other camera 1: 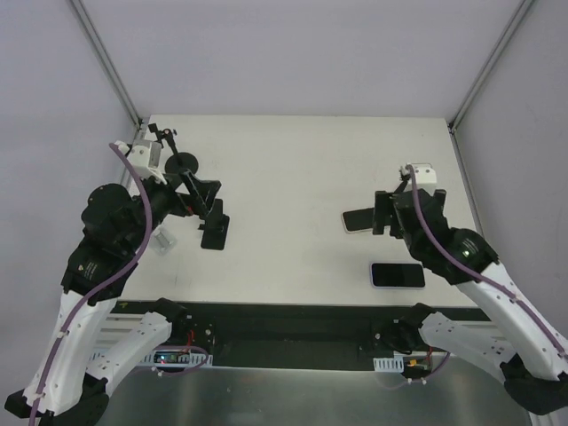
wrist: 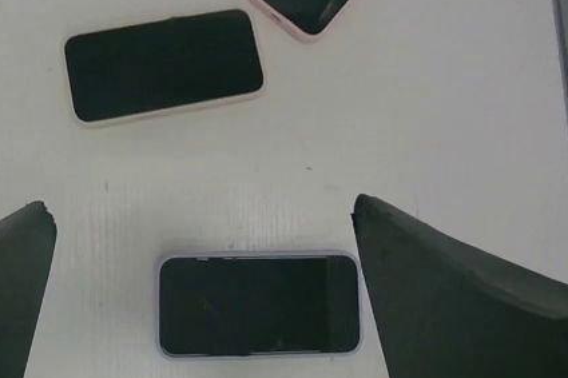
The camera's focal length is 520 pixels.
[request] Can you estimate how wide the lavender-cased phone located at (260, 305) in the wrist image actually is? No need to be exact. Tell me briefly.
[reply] Probably around 0.07 metres.
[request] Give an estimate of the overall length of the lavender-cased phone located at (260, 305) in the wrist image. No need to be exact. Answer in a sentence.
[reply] It measures roughly 0.15 metres.
